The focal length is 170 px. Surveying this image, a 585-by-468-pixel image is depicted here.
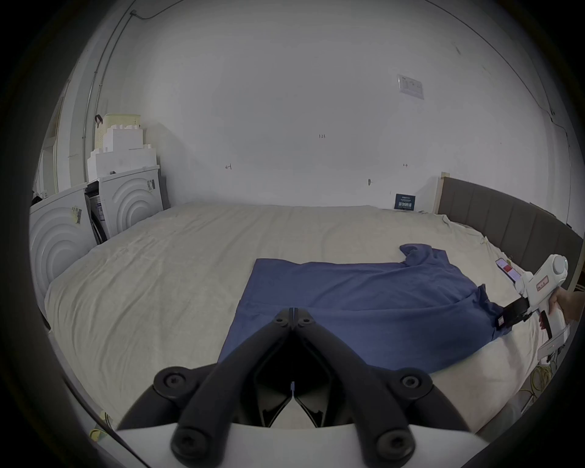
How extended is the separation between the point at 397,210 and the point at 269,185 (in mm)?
885

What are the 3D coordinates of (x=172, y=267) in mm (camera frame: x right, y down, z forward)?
(-353, 96, 421)

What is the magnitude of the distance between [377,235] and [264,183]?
0.812 m

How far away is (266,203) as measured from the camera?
119.1cm

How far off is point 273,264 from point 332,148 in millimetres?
898

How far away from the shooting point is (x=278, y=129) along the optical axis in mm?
989

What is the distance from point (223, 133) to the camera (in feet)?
3.342

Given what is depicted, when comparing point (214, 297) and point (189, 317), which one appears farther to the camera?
point (214, 297)

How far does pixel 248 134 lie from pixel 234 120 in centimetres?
15.7

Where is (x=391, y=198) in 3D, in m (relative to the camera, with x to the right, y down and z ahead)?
(0.710, -0.260, 1.093)

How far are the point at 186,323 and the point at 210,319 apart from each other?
51mm

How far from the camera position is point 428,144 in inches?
35.27

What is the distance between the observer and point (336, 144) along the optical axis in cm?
99.9

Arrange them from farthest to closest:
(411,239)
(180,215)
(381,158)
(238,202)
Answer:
(238,202)
(381,158)
(180,215)
(411,239)

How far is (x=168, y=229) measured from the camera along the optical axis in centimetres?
67.1

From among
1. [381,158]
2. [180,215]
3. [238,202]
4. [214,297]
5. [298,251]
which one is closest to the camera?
[214,297]

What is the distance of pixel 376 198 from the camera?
3.627ft

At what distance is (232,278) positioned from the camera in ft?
1.321

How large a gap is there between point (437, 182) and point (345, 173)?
0.774 metres

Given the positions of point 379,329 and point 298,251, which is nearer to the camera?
point 379,329

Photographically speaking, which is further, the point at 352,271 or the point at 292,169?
the point at 292,169

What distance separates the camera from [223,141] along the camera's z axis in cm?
104.2

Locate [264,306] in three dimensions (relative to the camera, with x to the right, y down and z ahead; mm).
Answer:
(-57, 145, 325)
